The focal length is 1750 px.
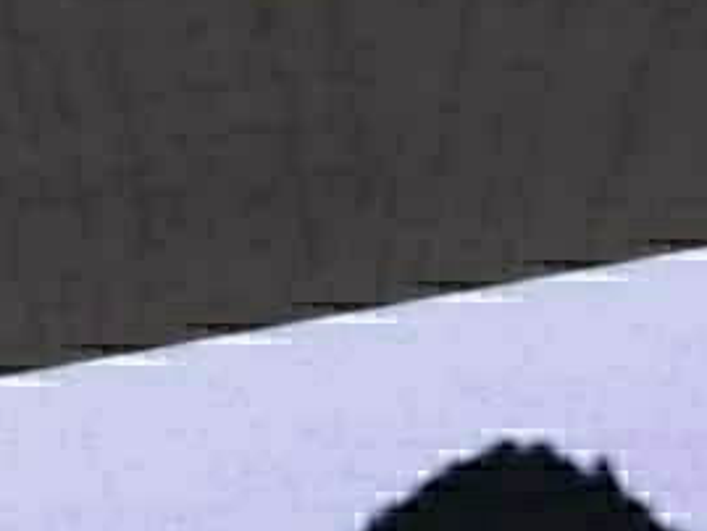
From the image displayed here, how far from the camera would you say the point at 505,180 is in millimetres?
251

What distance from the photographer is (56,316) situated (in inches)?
9.70

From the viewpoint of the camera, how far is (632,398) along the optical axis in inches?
25.61

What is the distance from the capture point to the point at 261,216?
9.54 inches

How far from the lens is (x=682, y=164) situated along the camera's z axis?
0.260m

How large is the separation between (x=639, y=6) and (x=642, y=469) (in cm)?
41.0

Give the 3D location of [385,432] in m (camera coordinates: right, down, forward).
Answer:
(0.011, 0.061, 0.635)

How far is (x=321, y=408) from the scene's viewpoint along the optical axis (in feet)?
2.110

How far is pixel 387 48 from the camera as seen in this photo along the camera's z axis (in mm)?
226

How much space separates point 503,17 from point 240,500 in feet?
1.324

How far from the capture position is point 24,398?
637 mm

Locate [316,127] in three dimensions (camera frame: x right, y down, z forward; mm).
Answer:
(-5, -18, 233)

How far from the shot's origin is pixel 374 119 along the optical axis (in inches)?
9.25

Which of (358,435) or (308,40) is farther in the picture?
(358,435)

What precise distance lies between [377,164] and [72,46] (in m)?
0.047

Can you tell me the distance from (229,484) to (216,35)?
0.413 meters

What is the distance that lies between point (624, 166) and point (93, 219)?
7.7 cm

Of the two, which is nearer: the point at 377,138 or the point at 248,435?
the point at 377,138

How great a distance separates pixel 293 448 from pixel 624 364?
0.436 feet

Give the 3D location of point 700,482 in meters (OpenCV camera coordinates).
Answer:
(0.126, 0.078, 0.622)

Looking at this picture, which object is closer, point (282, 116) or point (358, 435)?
point (282, 116)
